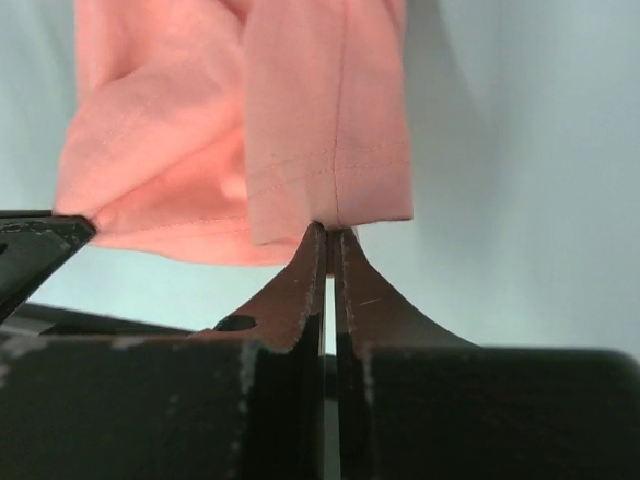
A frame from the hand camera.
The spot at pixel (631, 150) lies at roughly 16.3 cm from the camera.
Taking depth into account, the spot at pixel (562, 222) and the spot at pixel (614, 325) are 5.5 cm apart.
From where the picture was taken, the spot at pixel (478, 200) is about 19.7 cm away.
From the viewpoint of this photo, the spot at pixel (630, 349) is 18.5 cm away.
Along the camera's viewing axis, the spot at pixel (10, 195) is 39.7 cm out.
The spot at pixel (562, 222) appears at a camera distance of 18.3 cm.
